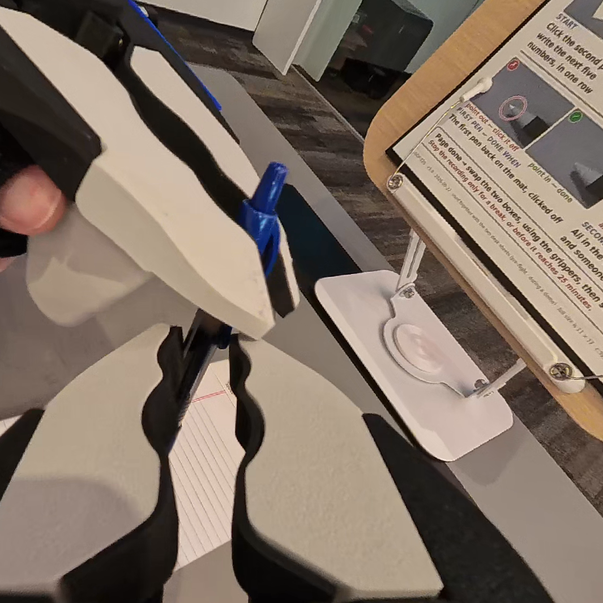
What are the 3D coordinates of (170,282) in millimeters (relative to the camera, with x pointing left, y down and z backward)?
(31, -4, -105)

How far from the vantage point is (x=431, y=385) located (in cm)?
50.1

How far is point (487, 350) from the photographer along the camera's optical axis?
2.230 m

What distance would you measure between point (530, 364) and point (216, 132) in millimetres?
306

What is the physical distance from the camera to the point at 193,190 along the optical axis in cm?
11.0

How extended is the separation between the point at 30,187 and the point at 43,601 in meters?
0.090

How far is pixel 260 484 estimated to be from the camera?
7.4 centimetres

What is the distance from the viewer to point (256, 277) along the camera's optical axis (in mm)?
114

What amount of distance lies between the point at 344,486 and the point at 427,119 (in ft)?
1.332

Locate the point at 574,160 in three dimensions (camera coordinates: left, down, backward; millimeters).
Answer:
(-179, -91, -380)

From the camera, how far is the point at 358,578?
0.201ft

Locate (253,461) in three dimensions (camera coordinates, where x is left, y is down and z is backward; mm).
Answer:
(9, 29, -78)

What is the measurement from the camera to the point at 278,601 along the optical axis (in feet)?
0.215

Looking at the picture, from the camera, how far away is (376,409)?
43.8 cm

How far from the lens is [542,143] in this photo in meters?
0.391
